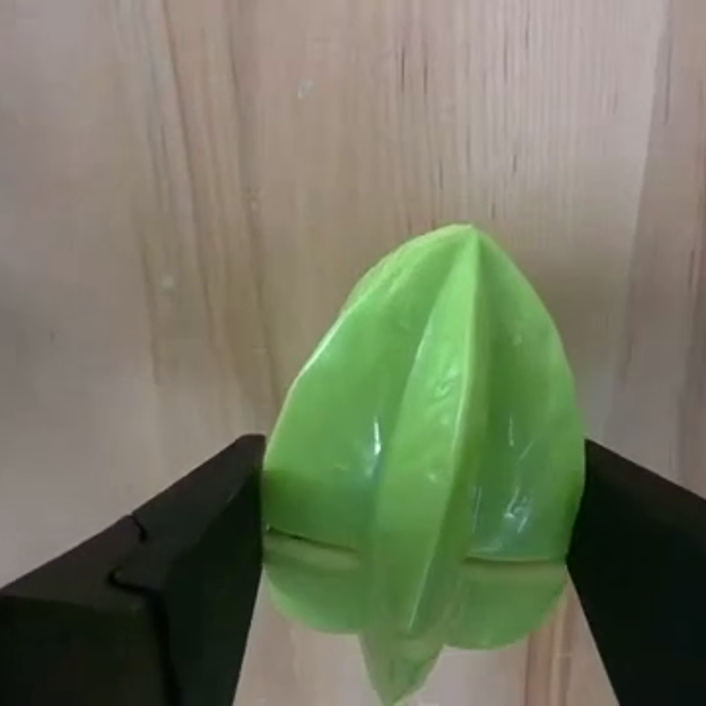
### I want to know the distance between the gripper fingertips and the ribbed fruit. I need it in mm. Tell me briefly.
roughly 28 millimetres

